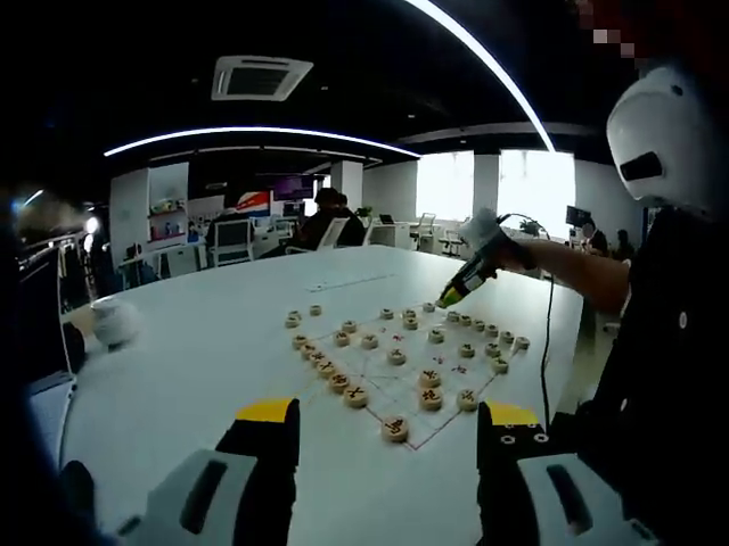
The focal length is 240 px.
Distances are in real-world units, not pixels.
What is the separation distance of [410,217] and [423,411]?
18.703ft

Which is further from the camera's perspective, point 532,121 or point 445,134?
point 445,134

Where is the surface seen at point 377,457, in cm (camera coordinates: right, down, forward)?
(-0.4, 14.9, 18.0)

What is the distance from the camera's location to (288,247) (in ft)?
6.817

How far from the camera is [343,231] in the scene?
2.492m

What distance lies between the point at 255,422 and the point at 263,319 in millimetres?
413

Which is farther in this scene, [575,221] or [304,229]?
[575,221]

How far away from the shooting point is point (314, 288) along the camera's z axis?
632 mm

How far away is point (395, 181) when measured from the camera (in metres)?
5.655

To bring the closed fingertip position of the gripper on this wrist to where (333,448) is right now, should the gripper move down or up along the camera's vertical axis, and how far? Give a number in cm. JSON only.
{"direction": "down", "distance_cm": 9.5}

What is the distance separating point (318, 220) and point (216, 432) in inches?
78.95

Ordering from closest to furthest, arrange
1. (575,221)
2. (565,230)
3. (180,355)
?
(180,355) < (575,221) < (565,230)

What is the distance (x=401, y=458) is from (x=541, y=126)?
388.9 cm

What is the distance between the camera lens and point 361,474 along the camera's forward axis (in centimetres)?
16.1

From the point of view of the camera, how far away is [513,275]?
82.6 cm

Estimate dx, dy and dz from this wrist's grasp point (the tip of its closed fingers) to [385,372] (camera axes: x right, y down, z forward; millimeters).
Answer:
(7, 55, 182)

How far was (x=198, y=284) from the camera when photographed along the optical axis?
65.3 cm

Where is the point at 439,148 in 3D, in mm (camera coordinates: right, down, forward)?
(1266, -3207, 4508)

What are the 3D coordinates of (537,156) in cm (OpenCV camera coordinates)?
(288.6, -254.7, 322.6)

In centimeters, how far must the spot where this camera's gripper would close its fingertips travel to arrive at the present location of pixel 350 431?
12.5

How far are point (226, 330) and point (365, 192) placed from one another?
669.5 centimetres

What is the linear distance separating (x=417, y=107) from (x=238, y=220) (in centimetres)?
310.1

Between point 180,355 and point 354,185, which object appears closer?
point 180,355

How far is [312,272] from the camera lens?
0.792m

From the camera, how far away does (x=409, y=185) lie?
5.405 metres

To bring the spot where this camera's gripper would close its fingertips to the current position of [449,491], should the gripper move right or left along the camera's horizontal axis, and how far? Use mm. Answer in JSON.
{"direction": "right", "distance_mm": 58}

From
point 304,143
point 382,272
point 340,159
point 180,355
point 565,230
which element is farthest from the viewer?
point 340,159
